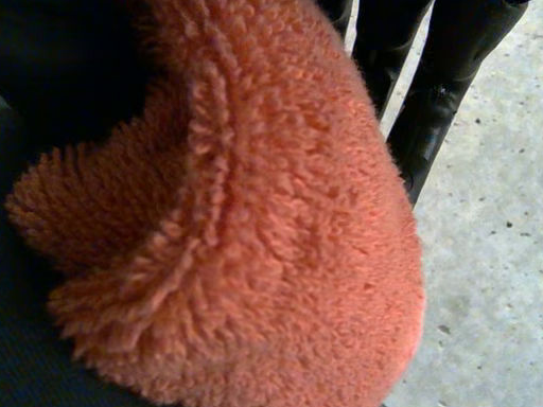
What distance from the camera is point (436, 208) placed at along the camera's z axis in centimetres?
50.5

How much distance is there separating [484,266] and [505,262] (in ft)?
0.076

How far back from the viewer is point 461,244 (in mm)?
491

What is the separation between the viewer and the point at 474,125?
51.6cm

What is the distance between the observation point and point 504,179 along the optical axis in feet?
1.628

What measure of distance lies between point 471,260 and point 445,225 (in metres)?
0.049

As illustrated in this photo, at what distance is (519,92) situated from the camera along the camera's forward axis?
0.513 metres

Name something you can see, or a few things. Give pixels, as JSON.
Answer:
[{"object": "orange fleece", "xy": [243, 230]}]

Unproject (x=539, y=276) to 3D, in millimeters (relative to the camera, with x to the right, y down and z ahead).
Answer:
(298, 81, 467)

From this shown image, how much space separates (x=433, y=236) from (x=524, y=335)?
142 millimetres

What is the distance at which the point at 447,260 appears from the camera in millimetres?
490

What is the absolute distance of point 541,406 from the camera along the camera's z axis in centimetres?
44.0

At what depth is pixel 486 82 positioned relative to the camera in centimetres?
52.1

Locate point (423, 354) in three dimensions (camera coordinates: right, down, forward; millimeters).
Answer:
(172, 171, 471)

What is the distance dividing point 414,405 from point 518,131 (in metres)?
0.341
